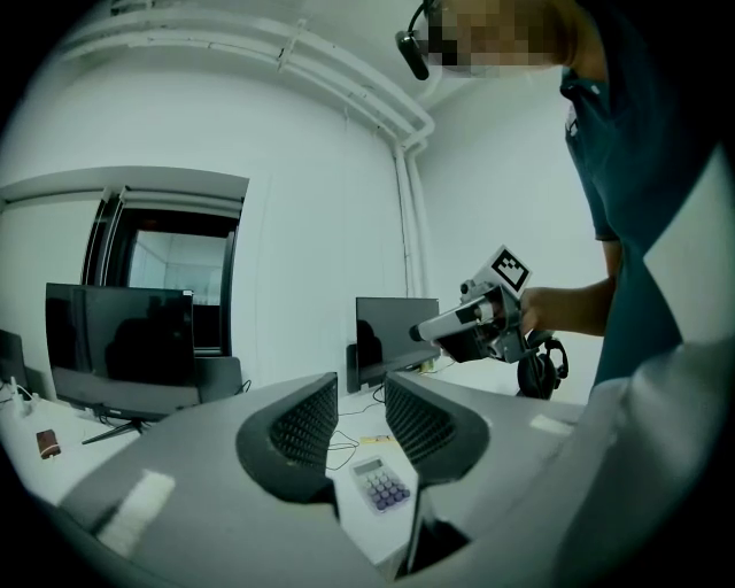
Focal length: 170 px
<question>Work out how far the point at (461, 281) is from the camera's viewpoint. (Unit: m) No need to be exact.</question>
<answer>1.18</answer>
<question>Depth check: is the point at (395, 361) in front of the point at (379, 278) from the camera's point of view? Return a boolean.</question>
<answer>true</answer>
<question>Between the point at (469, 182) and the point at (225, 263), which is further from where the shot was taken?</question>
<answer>point at (469, 182)</answer>
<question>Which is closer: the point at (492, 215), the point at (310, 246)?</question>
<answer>point at (310, 246)</answer>
